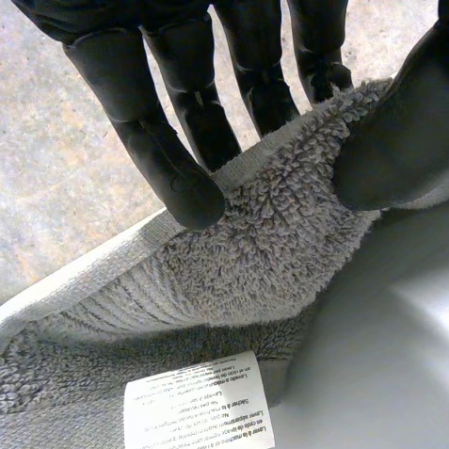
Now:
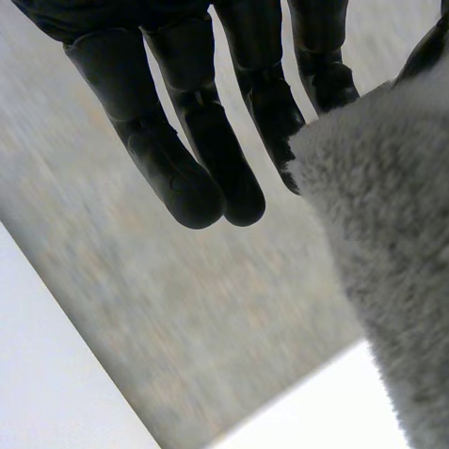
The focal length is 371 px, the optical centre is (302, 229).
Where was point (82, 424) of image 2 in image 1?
out of view
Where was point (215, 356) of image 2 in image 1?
[23, 194]
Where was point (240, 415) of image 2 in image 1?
[61, 259]
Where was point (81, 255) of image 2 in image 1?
out of view
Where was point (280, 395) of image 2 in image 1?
[107, 239]
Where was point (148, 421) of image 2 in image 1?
out of view
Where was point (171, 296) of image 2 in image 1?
out of view
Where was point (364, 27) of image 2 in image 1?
out of view
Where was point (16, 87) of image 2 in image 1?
out of view
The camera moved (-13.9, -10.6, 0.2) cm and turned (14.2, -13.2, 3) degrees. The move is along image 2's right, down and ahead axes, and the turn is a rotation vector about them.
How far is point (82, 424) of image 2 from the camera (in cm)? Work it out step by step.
Same point in image 1: out of view, so can't triangulate
Estimated depth ≈ 50.7 cm
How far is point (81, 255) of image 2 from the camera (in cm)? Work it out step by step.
Same point in image 1: out of view, so can't triangulate
Estimated depth ≈ 62.0 cm
